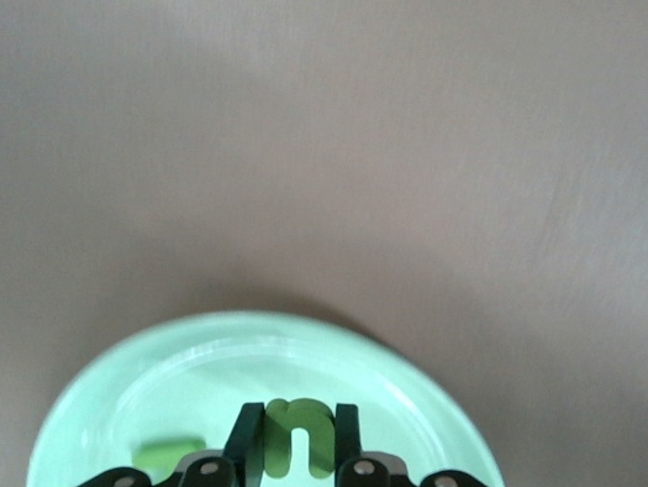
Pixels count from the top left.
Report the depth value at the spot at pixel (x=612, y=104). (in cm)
17.3 cm
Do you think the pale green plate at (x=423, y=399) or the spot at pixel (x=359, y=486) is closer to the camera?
the spot at pixel (x=359, y=486)
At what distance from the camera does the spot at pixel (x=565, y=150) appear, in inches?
7.0 in
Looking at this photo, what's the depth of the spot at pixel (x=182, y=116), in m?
0.187 m
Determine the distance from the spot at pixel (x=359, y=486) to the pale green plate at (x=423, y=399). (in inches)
3.2 in
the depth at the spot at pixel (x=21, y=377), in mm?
212 mm
